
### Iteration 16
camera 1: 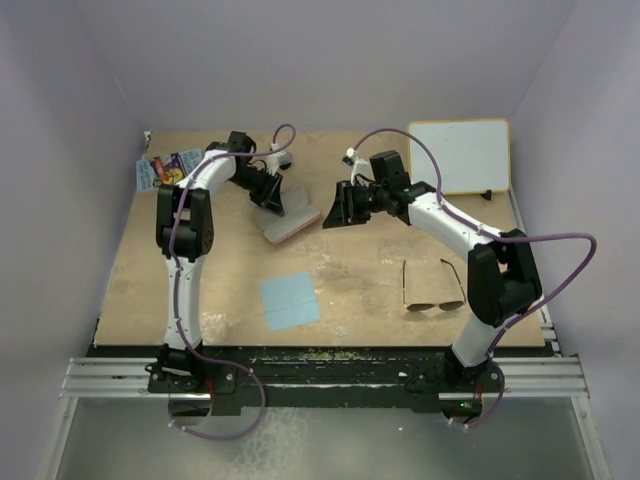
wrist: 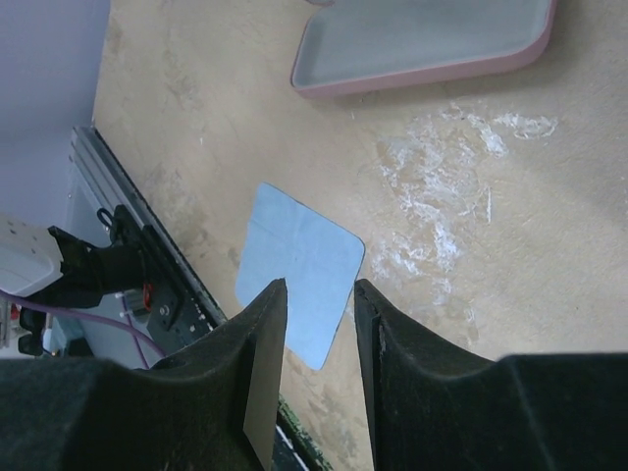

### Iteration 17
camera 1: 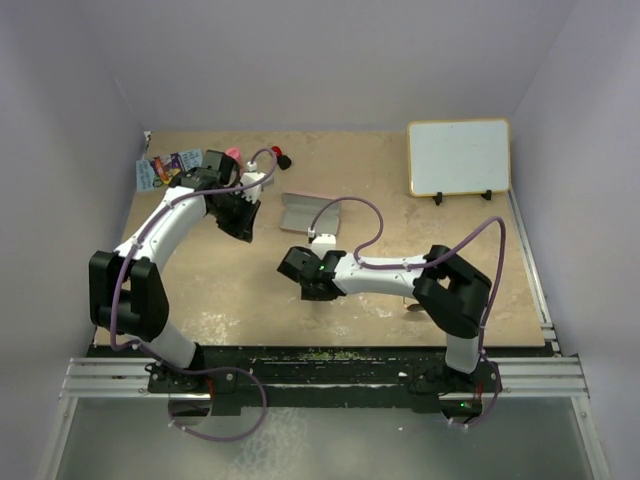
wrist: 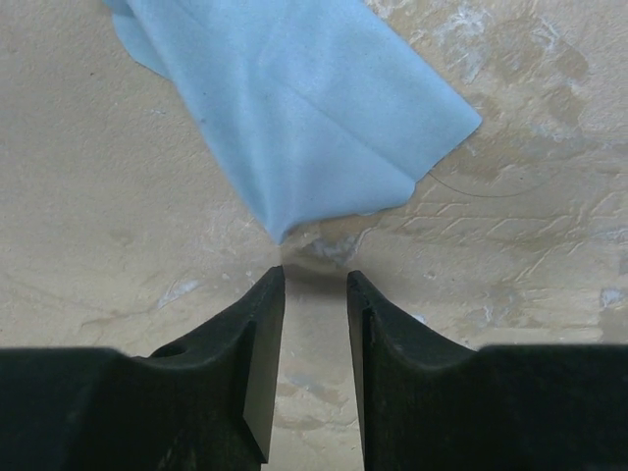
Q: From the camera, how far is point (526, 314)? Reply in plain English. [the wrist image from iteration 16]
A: The depth at point (526, 314) is 23.3 cm.
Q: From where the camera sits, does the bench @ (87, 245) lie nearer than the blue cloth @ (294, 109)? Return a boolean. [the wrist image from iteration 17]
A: False
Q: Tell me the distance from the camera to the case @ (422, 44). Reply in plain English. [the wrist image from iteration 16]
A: Seen from the camera, the case @ (422, 44) lies at a depth of 24.6 cm.
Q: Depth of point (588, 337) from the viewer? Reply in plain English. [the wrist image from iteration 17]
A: The distance from the camera to point (588, 337) is 15.9 cm.
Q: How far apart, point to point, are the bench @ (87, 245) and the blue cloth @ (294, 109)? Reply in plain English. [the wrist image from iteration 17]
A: The bench @ (87, 245) and the blue cloth @ (294, 109) sit about 10.5 cm from each other.
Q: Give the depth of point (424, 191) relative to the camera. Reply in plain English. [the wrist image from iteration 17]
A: The distance from the camera to point (424, 191) is 13.9 cm.
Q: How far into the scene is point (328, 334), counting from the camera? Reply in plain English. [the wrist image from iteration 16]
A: Point (328, 334) is at a depth of 34.2 cm.
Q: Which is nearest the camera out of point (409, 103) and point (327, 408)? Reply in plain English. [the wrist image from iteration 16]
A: Between point (327, 408) and point (409, 103), the nearer to the camera turns out to be point (409, 103).
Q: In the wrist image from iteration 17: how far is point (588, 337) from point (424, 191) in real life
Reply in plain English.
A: A straight line from point (424, 191) to point (588, 337) would be 9.6 cm long.
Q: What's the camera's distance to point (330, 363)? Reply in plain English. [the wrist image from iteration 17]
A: As far as I can tell, point (330, 363) is 17.5 cm from the camera.
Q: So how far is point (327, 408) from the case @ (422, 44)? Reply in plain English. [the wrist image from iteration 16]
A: The Euclidean distance from point (327, 408) to the case @ (422, 44) measures 30.8 cm.
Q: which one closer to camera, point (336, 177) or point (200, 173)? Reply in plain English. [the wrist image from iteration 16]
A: Of point (336, 177) and point (200, 173), the camera is closer to point (336, 177).
